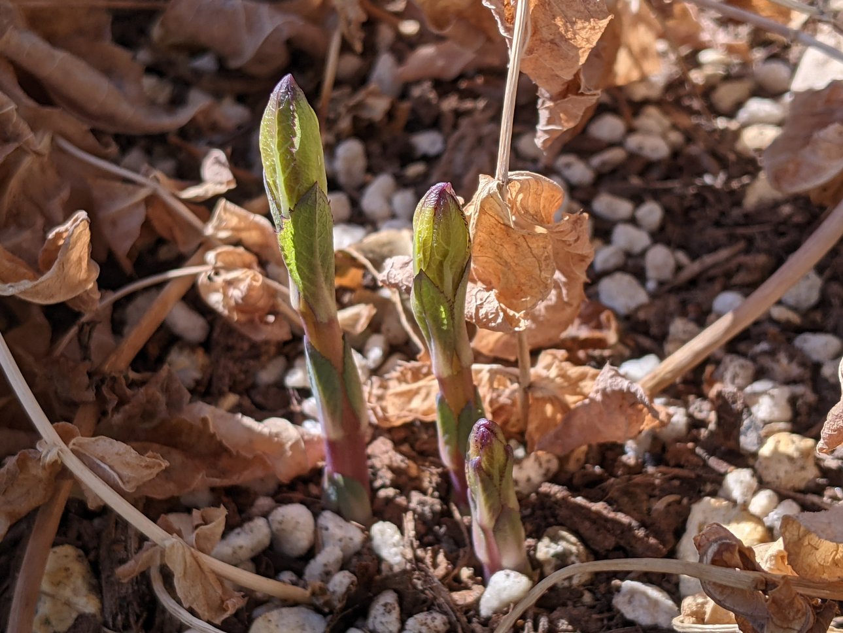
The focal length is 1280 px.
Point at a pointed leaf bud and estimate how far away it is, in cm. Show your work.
Location: (289, 149)
Endpoints: (289, 75), (289, 216)
Size in pixels = 216 - 75 = 141 px
Real size ~ 2.4 cm
Depth = focal length * real size / size in pixels = 1280 * 2.4 / 141 = 21.8 cm
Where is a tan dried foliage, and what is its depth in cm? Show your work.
Location: (524, 253)
Endpoints: (521, 172), (526, 325)
Size in pixels = sqrt((526 - 521)**2 + (325 - 172)**2) = 153 px
Real size ~ 2.8 cm
Depth = focal length * real size / size in pixels = 1280 * 2.8 / 153 = 23.4 cm
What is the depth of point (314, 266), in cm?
22.6
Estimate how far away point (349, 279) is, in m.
0.303
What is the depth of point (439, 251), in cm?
21.8
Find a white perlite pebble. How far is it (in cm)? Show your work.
Location: (787, 461)
Endpoints: (755, 461), (813, 460)
Size in pixels = sqrt((813 - 755)**2 + (461 - 460)**2) = 58 px
Real size ~ 1.2 cm
Depth = focal length * real size / size in pixels = 1280 * 1.2 / 58 = 26.5 cm
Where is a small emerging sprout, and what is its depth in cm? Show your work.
Location: (314, 291)
Endpoints: (280, 82), (358, 520)
Size in pixels = sqrt((358 - 280)**2 + (520 - 82)**2) = 445 px
Real size ~ 7.9 cm
Depth = focal length * real size / size in pixels = 1280 * 7.9 / 445 = 22.7 cm
